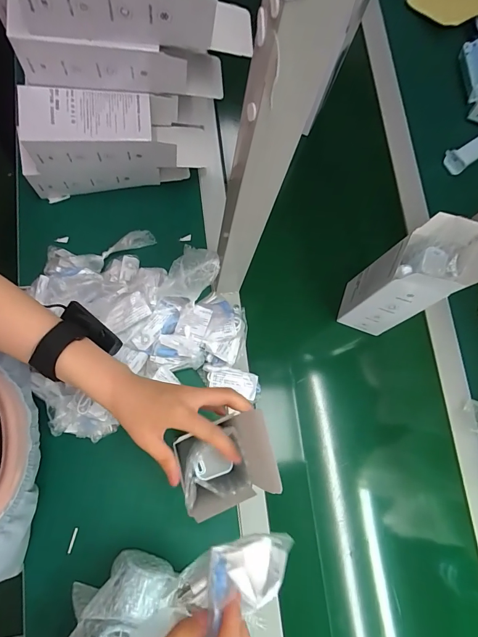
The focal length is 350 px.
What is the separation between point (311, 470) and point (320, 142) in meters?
0.63

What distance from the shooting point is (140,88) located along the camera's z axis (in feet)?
1.57

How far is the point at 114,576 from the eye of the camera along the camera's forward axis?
37.0 centimetres

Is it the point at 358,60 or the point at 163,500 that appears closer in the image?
the point at 163,500

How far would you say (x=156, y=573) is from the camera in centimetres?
37.0

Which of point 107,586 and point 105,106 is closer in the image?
point 107,586

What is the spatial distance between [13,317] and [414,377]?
0.79 metres

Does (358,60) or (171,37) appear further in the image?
(358,60)

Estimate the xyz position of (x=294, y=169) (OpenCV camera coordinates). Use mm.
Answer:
(105, -287, 768)

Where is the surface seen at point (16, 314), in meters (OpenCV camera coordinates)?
(-0.210, -0.001, 0.312)

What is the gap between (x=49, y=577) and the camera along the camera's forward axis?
0.40 m

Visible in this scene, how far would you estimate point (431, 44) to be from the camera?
80.5 cm

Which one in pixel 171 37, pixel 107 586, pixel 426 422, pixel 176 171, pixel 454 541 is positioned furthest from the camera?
pixel 426 422

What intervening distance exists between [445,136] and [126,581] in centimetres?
91.7

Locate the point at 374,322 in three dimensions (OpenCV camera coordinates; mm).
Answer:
(198, 14, 541)

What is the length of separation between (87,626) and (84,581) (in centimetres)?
6.7

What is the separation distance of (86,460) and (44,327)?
0.23m

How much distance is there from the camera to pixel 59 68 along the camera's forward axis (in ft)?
1.44

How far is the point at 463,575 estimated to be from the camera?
0.61 m

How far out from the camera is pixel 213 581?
217 millimetres

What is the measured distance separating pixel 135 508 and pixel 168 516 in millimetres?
48

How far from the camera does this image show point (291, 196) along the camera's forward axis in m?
0.75

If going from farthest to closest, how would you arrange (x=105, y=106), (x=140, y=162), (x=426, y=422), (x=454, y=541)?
(x=426, y=422) → (x=454, y=541) → (x=140, y=162) → (x=105, y=106)
